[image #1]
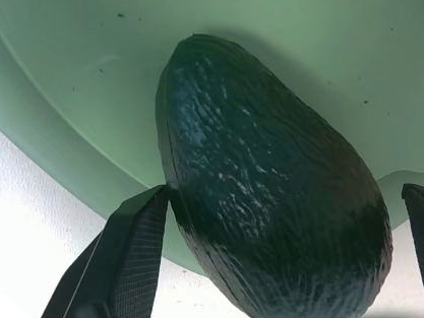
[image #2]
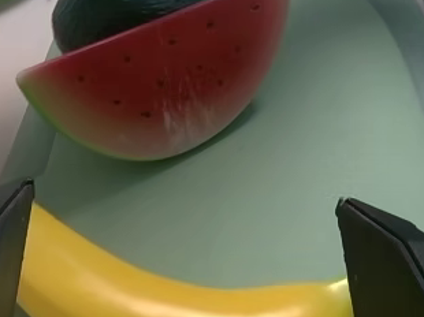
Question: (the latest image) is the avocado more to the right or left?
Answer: Left

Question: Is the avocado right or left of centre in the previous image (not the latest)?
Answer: Right

